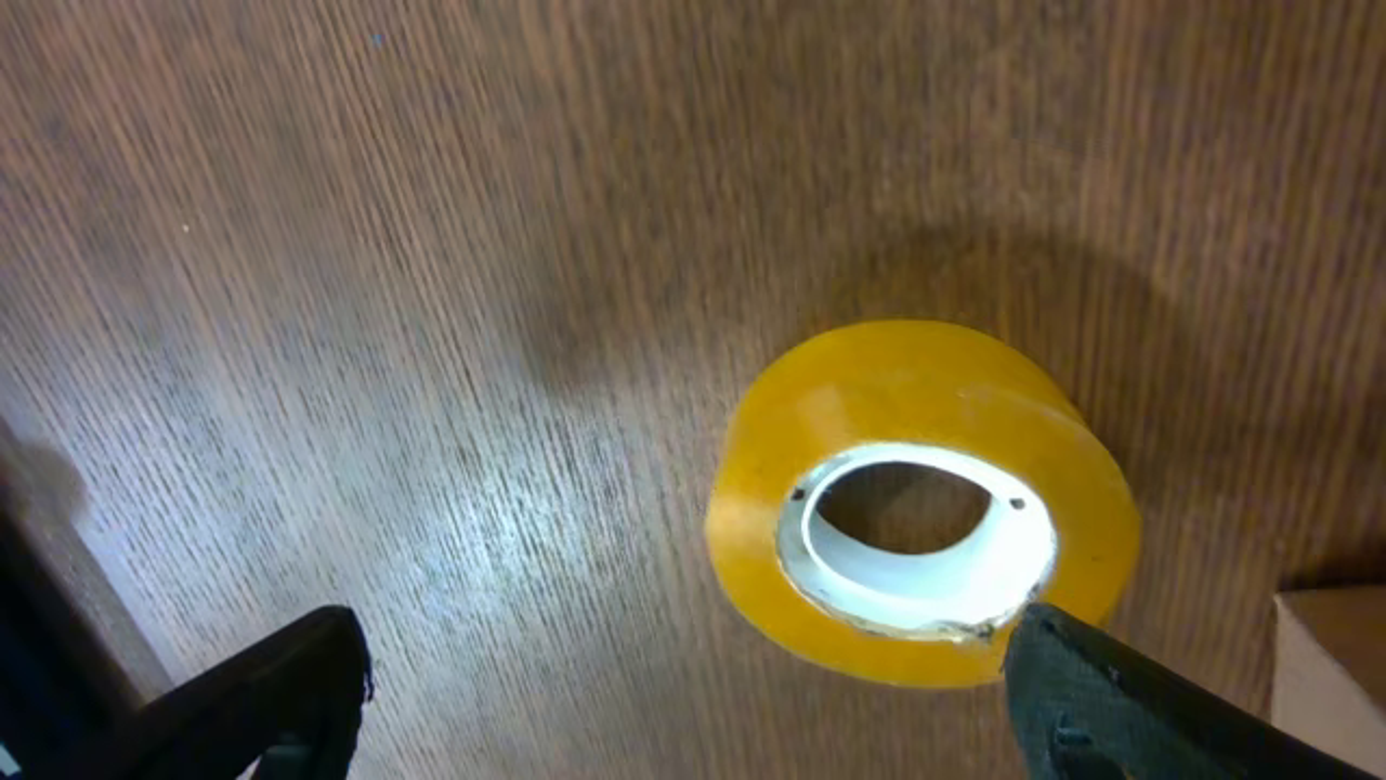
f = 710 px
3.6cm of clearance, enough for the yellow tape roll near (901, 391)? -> no
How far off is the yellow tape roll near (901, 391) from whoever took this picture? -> 3.5in
